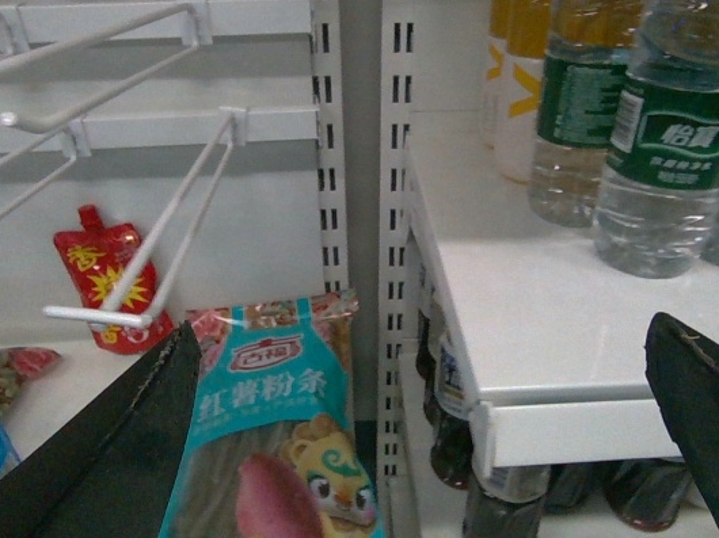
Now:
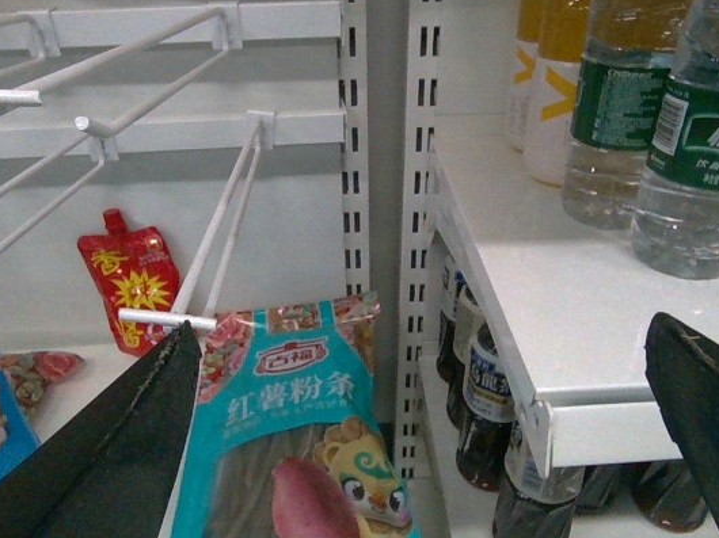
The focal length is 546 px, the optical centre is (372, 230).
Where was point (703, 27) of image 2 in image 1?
[657, 23]
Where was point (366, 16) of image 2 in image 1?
[340, 12]
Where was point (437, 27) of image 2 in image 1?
[410, 23]
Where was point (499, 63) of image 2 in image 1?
[474, 59]
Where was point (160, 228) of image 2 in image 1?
[136, 224]
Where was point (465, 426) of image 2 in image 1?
[439, 423]
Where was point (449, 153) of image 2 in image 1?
[423, 150]
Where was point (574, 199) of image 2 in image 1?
[540, 197]
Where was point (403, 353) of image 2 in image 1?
[383, 350]
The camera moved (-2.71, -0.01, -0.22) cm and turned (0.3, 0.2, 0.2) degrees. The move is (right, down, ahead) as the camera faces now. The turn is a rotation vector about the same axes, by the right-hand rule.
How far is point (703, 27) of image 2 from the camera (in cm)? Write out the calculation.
Same point in image 1: (657, 23)
Lens distortion: small
With the camera's turn undone = (657, 23) rotated by (-0.3, -0.2, -0.2) degrees = (653, 26)
Disparity in x = 653 - 703 = -50 px
Pixels from centre = 653 - 372 = 281 px
Depth = (focal length × move right - pixels from centre × move ahead) / disparity = (546 × (-2.71) - 281 × (-0.22)) / (-50) = (-1479.66 - (-61.82)) / (-50) = -1417.84 / (-50) = 28.4 cm
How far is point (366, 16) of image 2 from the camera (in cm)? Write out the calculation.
Same point in image 1: (340, 12)
Lens distortion: small
With the camera's turn undone = (340, 12) rotated by (-0.3, -0.2, -0.2) degrees = (337, 15)
Disparity in x = 337 - 366 = -29 px
Pixels from centre = 337 - 372 = -35 px
Depth = (focal length × move right - pixels from centre × move ahead) / disparity = (546 × (-2.71) - (-35) × (-0.22)) / (-29) = (-1479.66 - 7.7) / (-29) = -1487.36 / (-29) = 51.3 cm
